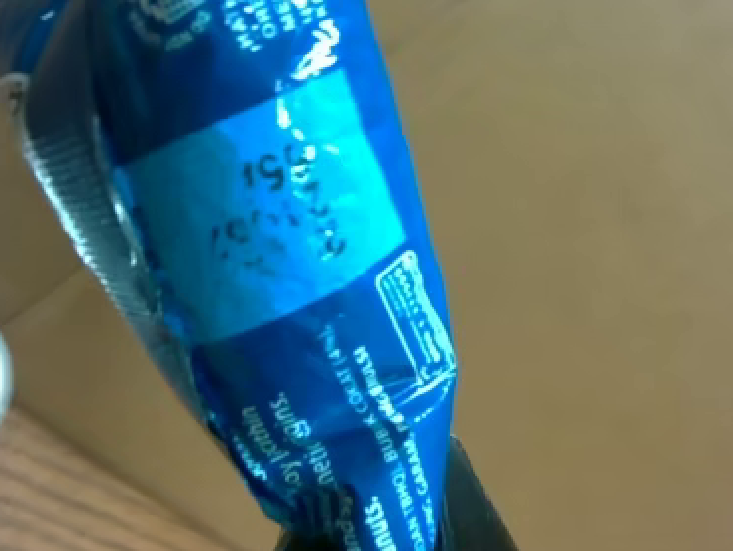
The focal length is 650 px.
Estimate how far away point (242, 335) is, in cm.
6.2
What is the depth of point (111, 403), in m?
0.269
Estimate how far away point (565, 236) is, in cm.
22.4
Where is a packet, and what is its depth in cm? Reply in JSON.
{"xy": [189, 66], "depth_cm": 5.5}
